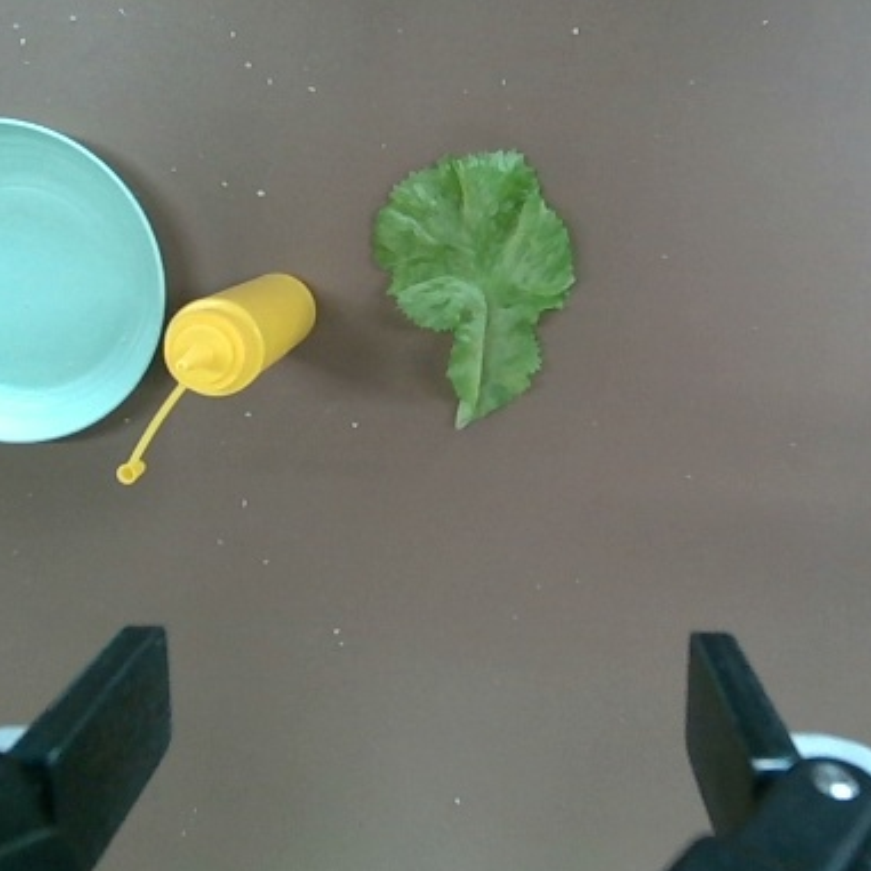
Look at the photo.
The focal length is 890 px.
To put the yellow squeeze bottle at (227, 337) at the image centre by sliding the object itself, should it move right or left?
right
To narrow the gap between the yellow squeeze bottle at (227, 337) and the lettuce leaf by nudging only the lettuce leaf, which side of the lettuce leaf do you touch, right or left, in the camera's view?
right
